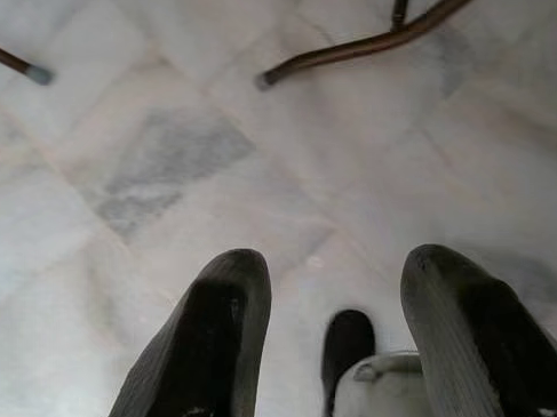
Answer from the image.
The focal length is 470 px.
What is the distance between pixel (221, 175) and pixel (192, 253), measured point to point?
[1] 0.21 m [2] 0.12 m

2

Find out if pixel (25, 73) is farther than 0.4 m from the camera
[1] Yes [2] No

1

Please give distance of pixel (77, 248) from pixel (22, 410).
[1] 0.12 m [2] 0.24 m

2

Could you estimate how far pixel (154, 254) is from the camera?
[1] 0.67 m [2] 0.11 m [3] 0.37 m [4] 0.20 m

1

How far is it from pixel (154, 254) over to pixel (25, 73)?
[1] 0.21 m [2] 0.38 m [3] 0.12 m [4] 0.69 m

2

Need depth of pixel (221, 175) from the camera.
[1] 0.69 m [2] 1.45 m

1

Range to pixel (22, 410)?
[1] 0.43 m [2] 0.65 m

2

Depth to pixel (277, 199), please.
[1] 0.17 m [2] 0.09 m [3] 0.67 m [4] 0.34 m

3

